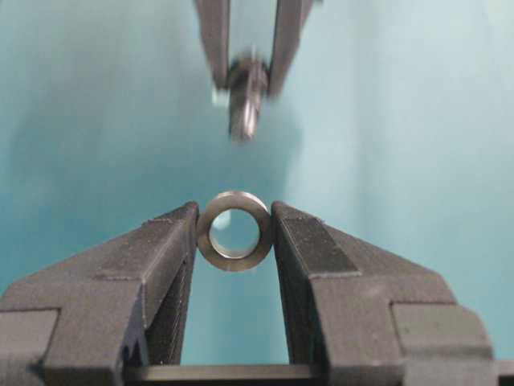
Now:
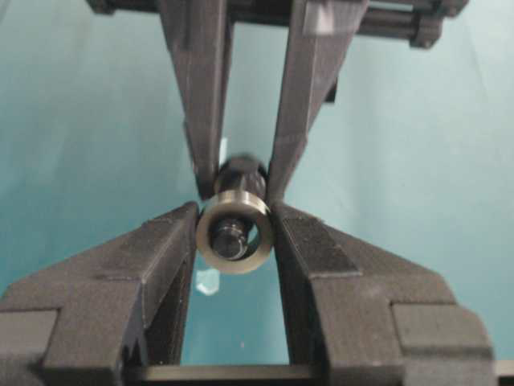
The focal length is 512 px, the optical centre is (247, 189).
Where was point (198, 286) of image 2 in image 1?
hidden
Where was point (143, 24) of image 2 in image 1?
out of view
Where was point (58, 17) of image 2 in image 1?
out of view
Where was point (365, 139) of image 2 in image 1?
[365, 74]
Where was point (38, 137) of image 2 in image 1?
[70, 85]
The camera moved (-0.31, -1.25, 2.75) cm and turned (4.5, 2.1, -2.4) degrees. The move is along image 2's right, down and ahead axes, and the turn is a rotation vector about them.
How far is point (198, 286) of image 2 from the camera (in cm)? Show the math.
Match in image 1: hidden, so can't triangulate
Depth by eye ≈ 19.8 cm
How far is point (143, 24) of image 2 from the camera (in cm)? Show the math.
Match in image 1: out of view, so can't triangulate
Depth by eye ≈ 26.8 cm
